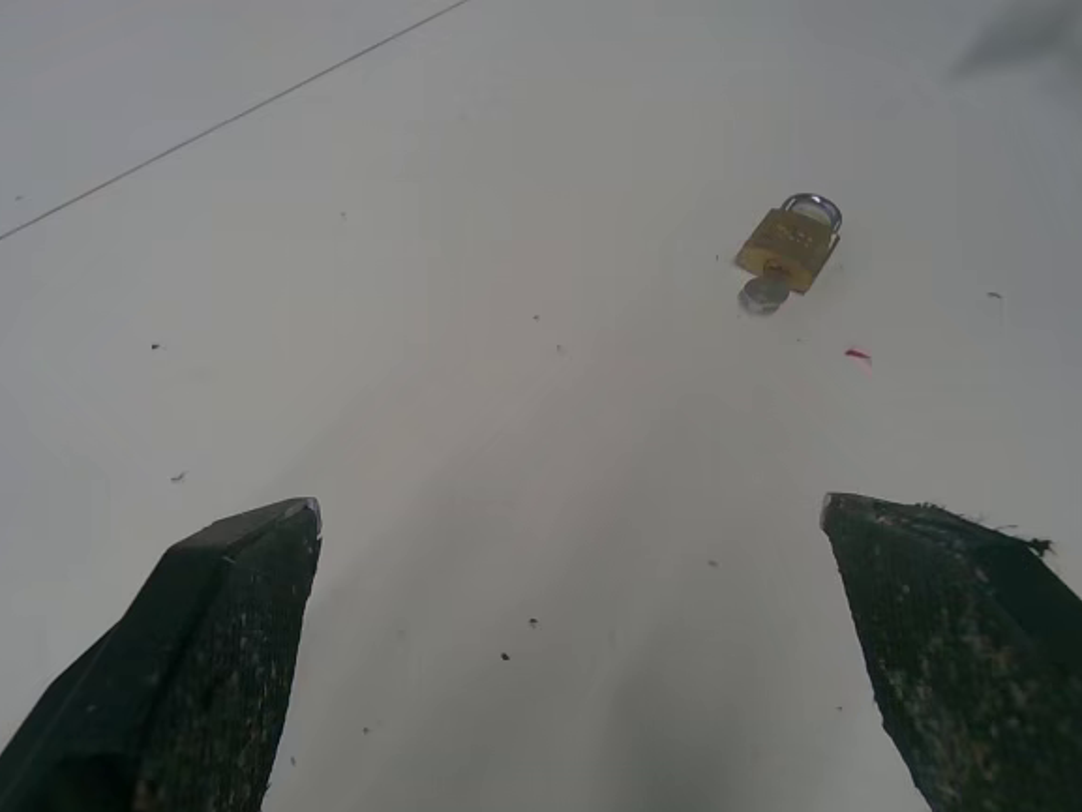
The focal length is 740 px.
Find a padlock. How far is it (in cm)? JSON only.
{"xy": [788, 248], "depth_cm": 21.7}
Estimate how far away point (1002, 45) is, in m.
0.316
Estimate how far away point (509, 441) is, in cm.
18.6
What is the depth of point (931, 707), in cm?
7.7
